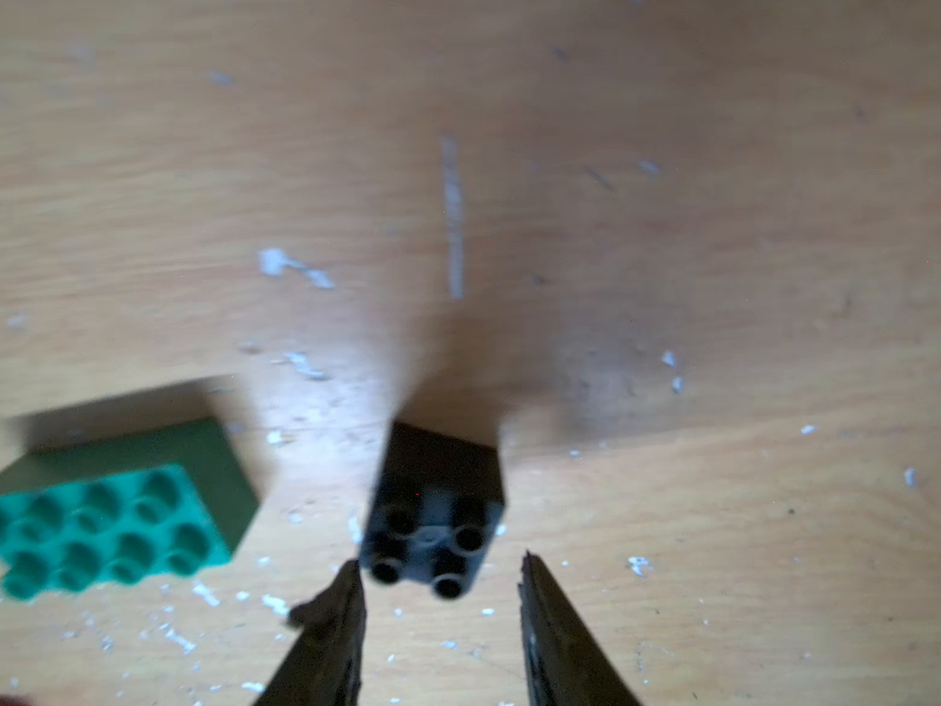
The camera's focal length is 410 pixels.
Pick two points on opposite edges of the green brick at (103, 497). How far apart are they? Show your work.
Physical span ≈ 3.5 cm
Endpoints: (93, 442), (120, 582)
Span in the image = √((120 − 93)² + (582 − 442)²) = 143 px
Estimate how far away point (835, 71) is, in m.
0.075
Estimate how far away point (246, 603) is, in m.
0.139
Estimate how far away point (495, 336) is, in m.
0.098
